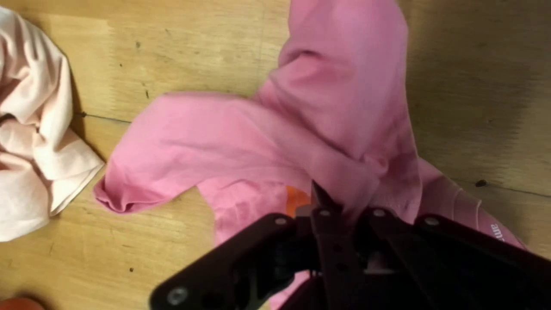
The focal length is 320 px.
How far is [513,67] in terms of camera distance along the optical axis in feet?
0.59

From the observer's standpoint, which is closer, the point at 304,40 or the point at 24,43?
the point at 304,40

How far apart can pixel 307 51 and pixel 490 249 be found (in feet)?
0.36

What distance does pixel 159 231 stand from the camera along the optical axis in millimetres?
275

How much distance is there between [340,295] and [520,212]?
0.608 ft

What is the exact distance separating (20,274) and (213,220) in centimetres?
24.7

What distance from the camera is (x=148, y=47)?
0.792 feet

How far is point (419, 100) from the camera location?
198mm

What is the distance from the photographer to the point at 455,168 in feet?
0.66

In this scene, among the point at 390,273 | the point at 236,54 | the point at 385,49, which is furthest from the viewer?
the point at 236,54

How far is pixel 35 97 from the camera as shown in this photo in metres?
0.26

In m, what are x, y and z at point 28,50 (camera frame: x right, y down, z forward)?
(-0.200, -0.086, 0.254)

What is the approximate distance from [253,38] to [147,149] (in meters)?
0.11

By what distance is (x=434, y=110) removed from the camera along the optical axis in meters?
0.20

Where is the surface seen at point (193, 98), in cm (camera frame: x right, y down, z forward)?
(-5.5, -3.9, 20.9)

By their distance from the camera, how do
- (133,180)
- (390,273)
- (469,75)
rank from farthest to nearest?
(133,180) → (469,75) → (390,273)

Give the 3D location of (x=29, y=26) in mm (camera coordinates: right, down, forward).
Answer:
(-202, -107, 259)

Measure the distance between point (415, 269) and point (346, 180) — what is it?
58 millimetres

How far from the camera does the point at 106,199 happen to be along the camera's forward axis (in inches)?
10.01

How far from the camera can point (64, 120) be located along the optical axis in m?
0.27

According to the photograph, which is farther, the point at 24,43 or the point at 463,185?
the point at 24,43

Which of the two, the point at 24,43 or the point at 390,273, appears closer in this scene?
the point at 390,273

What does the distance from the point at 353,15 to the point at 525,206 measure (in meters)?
0.16
